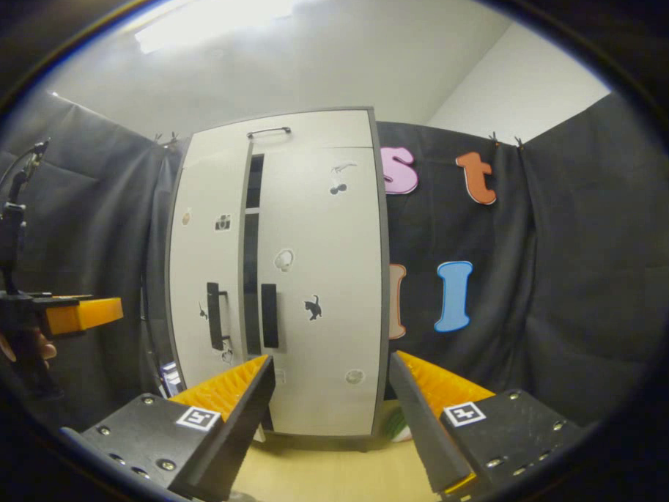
The additional distance from the camera to pixel <427, 355>, beyond pixel <292, 157>, is 31.1 cm.
From the viewpoint, pixel <483, 193> is farther than pixel <297, 187> by approximately 35.7 cm.
The depth of pixel <411, 242> minus the depth of pixel <360, 259> comes out to 36.8 cm.
In this image, the depth of pixel <285, 156> is roughly 49.9 cm.
The distance separating pixel <483, 193> and pixel <411, 242> is roughly 44.3 cm.
